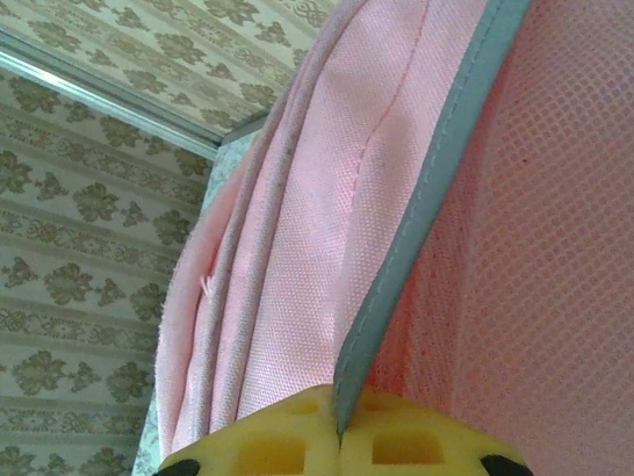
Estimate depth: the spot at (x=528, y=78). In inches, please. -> about 4.0 in
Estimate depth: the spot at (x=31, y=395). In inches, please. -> about 27.8 in
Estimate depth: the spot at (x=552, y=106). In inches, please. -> about 4.0 in
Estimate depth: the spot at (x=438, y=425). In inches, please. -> about 2.8 in
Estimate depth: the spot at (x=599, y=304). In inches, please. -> about 4.1 in
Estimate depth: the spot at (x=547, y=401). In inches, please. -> about 4.1 in
